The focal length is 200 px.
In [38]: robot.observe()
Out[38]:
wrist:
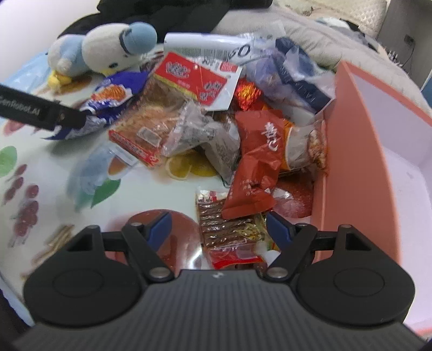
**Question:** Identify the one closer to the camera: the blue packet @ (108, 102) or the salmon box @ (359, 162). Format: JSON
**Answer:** {"estimate": "salmon box"}

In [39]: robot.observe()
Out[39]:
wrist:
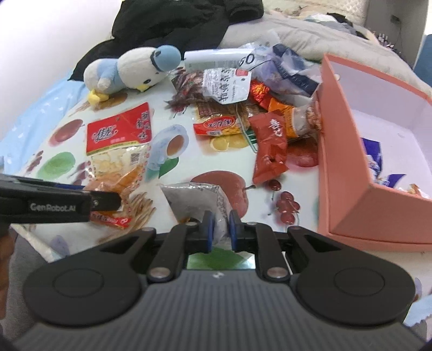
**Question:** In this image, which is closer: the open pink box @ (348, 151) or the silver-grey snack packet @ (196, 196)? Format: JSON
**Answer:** {"estimate": "silver-grey snack packet"}

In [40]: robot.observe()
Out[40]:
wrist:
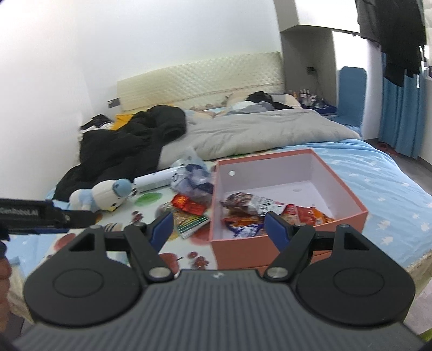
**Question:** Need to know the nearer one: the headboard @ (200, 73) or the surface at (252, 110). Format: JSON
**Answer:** {"estimate": "surface at (252, 110)"}

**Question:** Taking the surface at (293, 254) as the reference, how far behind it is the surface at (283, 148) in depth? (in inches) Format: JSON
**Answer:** {"estimate_in": 32.4}

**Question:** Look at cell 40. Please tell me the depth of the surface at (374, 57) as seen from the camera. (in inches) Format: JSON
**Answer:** {"estimate_in": 56.2}

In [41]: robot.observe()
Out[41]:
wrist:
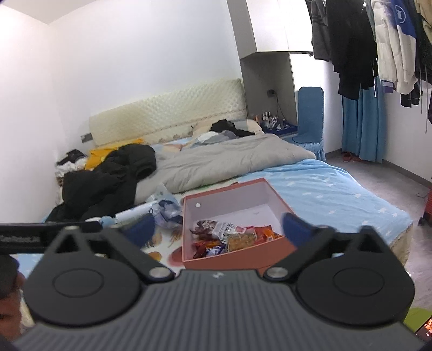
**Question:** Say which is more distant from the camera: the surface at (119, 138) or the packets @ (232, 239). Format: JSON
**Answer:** {"estimate": "surface at (119, 138)"}

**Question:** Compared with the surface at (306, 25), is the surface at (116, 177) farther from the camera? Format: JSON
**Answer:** {"estimate": false}

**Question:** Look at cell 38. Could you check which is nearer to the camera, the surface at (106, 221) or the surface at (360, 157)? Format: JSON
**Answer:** {"estimate": "surface at (360, 157)"}

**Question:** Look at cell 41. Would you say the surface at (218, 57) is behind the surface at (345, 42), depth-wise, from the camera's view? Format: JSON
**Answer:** {"estimate": true}

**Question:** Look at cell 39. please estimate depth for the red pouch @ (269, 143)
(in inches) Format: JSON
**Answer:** {"estimate_in": 11.4}

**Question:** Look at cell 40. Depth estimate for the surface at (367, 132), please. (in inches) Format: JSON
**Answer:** {"estimate_in": 73.1}

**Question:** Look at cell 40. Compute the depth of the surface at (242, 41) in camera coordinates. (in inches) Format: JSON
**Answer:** {"estimate_in": 72.5}

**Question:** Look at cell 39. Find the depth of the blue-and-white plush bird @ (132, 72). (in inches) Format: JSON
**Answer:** {"estimate_in": 15.6}

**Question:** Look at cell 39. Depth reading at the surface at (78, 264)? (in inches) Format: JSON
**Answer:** {"estimate_in": 2.0}

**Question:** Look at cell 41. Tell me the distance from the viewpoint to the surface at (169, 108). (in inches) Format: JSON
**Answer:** {"estimate_in": 82.3}

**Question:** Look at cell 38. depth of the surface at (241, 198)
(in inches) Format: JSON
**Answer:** {"estimate_in": 7.3}

